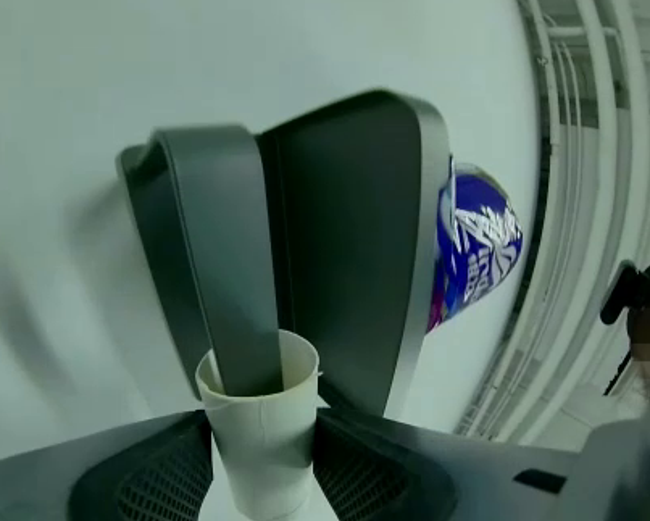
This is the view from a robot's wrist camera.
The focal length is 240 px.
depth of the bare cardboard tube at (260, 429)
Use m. In this image, the depth of the bare cardboard tube at (260, 429) is roughly 0.060 metres.
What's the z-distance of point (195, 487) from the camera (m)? From the lens, point (195, 487) is about 0.054 metres away.
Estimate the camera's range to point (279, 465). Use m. From the viewpoint of this photo, point (279, 465) is 0.066 metres away.
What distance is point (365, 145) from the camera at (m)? The distance between the lens and point (365, 145) is 0.090 metres.
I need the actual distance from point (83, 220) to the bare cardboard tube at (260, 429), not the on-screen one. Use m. The segment joining point (83, 220) and the bare cardboard tube at (260, 429) has a length of 0.121 metres.
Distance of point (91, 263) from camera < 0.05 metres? no
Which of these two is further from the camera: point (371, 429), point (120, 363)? In this photo, of point (371, 429) and point (120, 363), the more distant one is point (120, 363).
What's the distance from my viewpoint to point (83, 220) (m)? The picture puts point (83, 220) at a depth of 0.079 metres.
